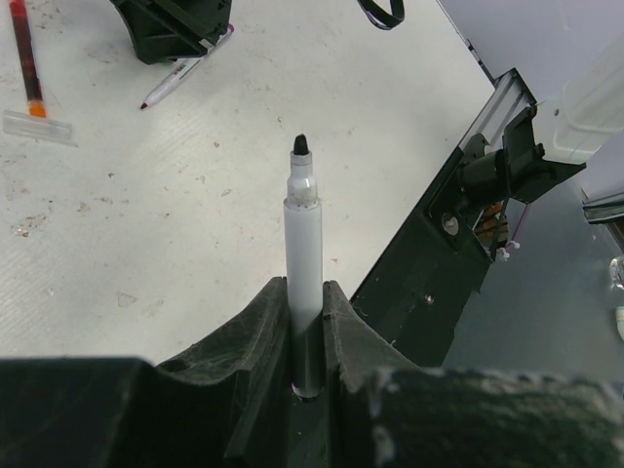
Which is at less depth: pixel x=196, y=308 or pixel x=592, y=221?
(a) pixel x=592, y=221
(b) pixel x=196, y=308
Answer: (b) pixel x=196, y=308
Tell me how far into the scene pixel x=15, y=297 sits, measured from the camera.
(a) 45.4 centimeters
(b) 27.1 centimeters
Answer: (b) 27.1 centimeters
Pixel x=524, y=187 is how far from the camera?
(a) 46.6 centimeters
(b) 92.0 centimeters
Answer: (a) 46.6 centimeters
When you look at this picture and think about how far things are from the camera, which would you say is nearer, pixel x=607, y=183 or pixel x=192, y=321?
(a) pixel x=192, y=321
(b) pixel x=607, y=183
Answer: (a) pixel x=192, y=321
Find the distance between pixel x=162, y=97 and the camera.
(a) 16.5 centimeters
(b) 36.0 centimeters
(c) 78.7 centimeters
(d) 171.9 centimeters
Answer: (b) 36.0 centimeters
